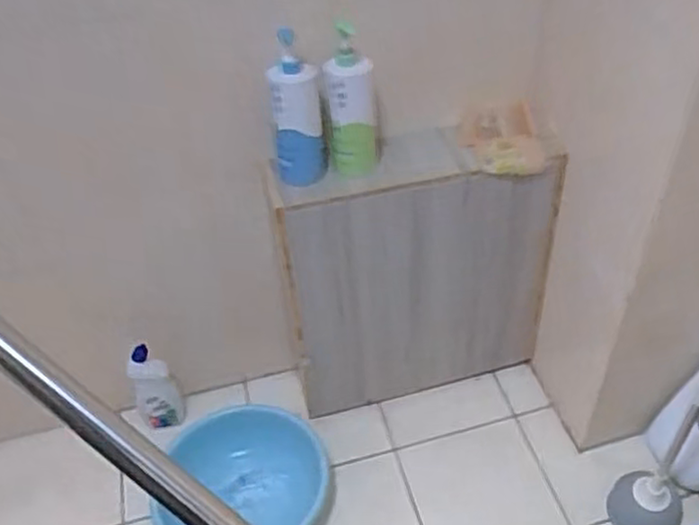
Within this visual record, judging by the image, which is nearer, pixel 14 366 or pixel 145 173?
pixel 14 366

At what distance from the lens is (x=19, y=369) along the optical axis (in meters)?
0.38

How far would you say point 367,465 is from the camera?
1.56m

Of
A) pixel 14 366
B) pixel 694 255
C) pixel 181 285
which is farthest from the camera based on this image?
pixel 181 285

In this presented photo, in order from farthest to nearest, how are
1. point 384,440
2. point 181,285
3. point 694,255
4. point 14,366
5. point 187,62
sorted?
point 384,440 → point 181,285 → point 694,255 → point 187,62 → point 14,366

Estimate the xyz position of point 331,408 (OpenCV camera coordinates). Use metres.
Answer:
(-0.040, 0.349, 1.647)

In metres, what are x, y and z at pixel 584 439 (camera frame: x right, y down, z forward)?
(0.530, 0.398, 1.510)

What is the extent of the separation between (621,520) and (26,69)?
1.39m

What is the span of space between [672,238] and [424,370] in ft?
2.05

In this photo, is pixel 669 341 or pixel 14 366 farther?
pixel 669 341

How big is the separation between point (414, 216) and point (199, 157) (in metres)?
0.41

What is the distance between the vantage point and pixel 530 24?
43.05 inches

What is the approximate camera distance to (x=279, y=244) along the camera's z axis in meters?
1.32

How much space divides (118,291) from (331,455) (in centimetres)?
59.1

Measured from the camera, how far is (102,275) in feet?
4.80

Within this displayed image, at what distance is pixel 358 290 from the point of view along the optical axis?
1.51 meters

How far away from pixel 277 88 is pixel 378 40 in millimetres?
186

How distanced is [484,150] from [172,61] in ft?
1.83

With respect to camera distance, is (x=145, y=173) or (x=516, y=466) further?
(x=516, y=466)

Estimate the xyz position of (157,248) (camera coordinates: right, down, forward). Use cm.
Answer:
(-38.4, -2.7, 143.0)

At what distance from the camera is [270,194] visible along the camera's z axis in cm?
123.0

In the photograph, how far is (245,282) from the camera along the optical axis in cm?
141.1

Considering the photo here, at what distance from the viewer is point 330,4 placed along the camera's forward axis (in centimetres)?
107.7
